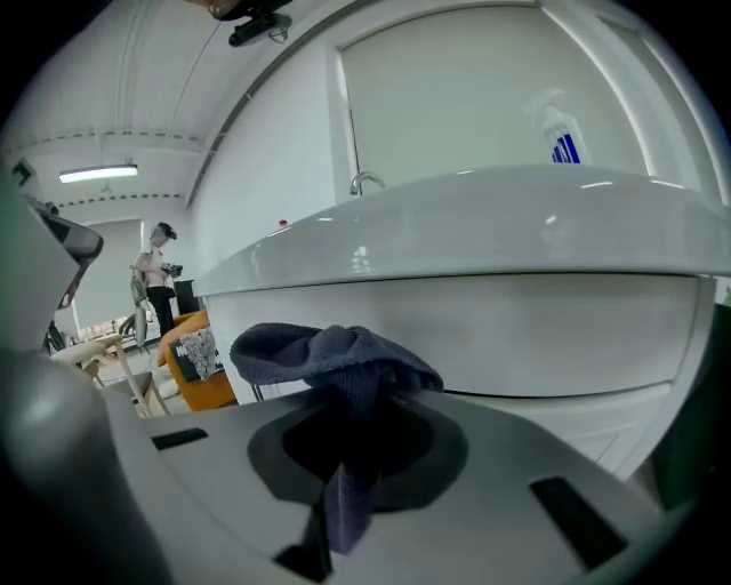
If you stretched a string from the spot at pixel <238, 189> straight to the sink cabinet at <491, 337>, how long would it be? about 68.6 in
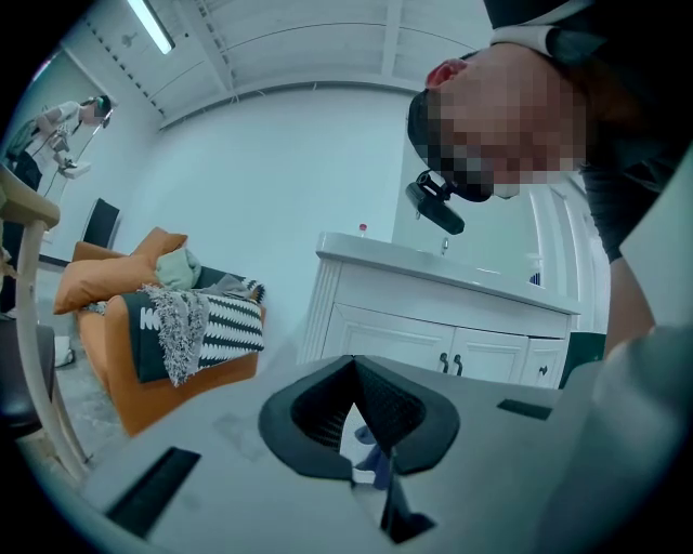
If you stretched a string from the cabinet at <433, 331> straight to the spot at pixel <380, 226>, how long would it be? about 25.5 in
